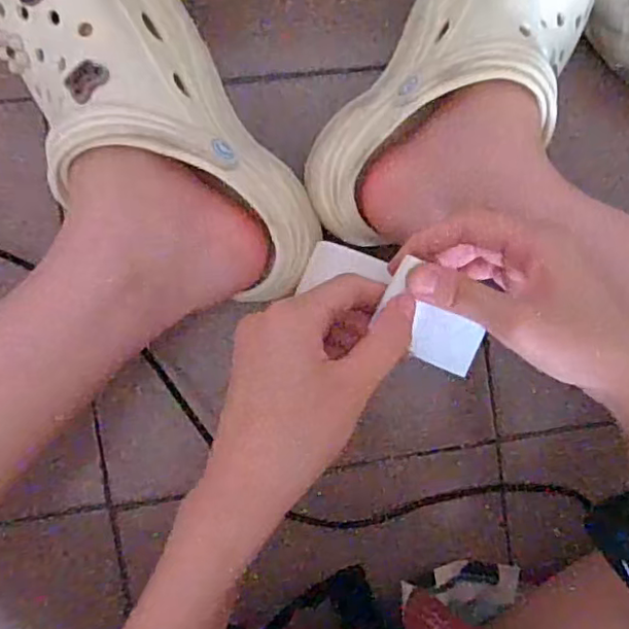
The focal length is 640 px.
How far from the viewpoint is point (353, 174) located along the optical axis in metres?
0.418

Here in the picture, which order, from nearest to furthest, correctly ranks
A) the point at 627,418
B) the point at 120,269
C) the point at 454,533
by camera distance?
the point at 627,418
the point at 120,269
the point at 454,533

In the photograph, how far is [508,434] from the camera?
510 mm

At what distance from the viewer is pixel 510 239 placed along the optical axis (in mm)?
309

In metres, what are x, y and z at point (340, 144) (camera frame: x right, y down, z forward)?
(0.020, -0.112, 0.426)

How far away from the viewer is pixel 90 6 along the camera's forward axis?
38.9 cm

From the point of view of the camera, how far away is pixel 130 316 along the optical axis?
0.389 meters

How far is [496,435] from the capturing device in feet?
1.677

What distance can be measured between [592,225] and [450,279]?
114mm

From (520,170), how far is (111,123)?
0.238m

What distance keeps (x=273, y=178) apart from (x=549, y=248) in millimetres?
197

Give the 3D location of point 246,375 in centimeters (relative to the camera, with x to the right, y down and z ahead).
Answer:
(-2.8, 2.8, 29.3)

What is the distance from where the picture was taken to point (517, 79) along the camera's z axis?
37.3 centimetres

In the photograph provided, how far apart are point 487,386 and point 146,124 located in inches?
12.56

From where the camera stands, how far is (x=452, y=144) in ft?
1.293

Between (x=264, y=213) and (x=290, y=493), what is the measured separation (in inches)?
7.53

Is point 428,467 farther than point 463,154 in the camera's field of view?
Yes

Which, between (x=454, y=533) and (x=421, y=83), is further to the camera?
(x=454, y=533)

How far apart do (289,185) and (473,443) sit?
0.253 m

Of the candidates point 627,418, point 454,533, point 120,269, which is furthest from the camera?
point 454,533

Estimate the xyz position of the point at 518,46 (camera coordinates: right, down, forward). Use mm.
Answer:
(126, -162, 380)

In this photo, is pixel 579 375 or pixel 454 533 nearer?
pixel 579 375

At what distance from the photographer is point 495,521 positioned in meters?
0.509
